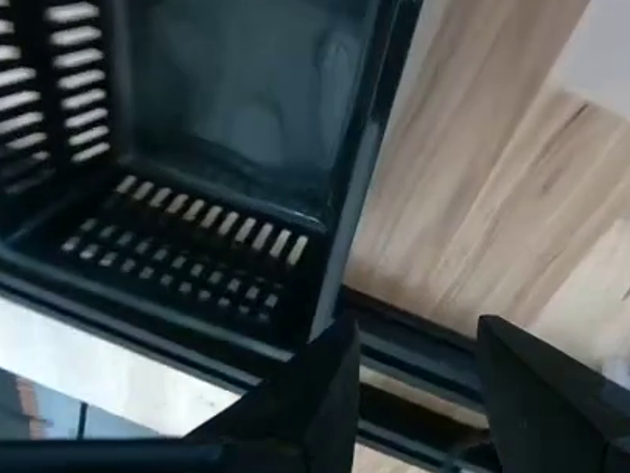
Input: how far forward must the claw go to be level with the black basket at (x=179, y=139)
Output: 9.2 centimeters.
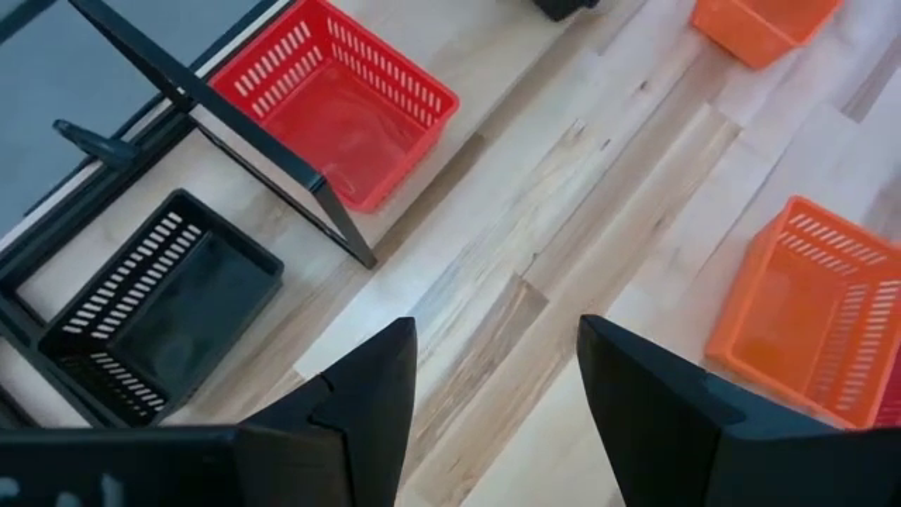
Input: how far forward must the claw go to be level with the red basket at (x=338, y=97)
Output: 31.8 centimeters.
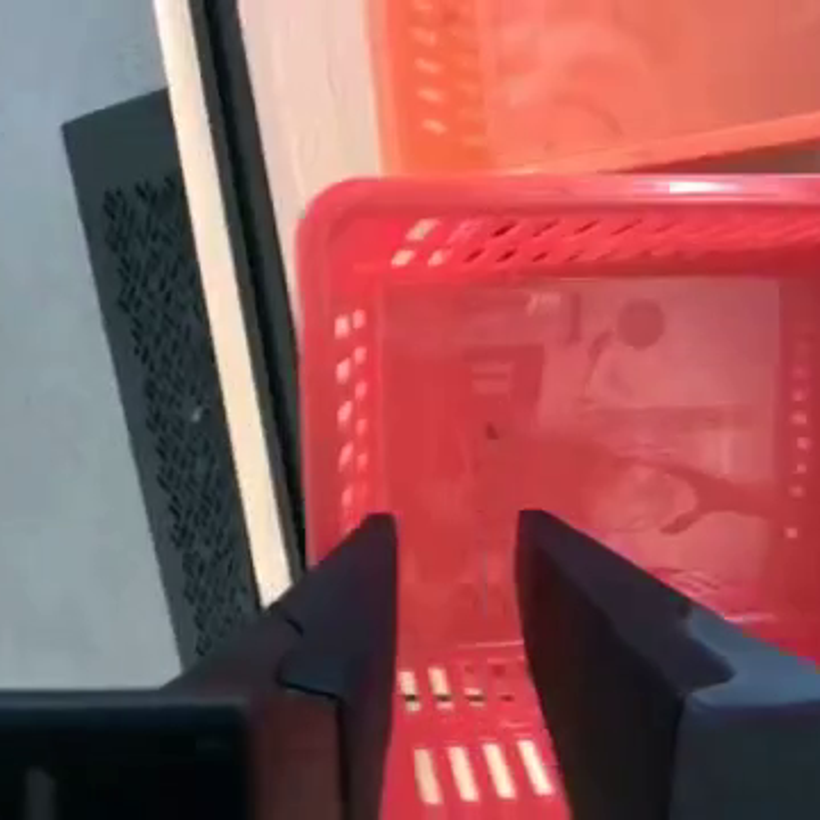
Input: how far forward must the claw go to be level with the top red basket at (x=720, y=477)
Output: 8.5 centimeters.
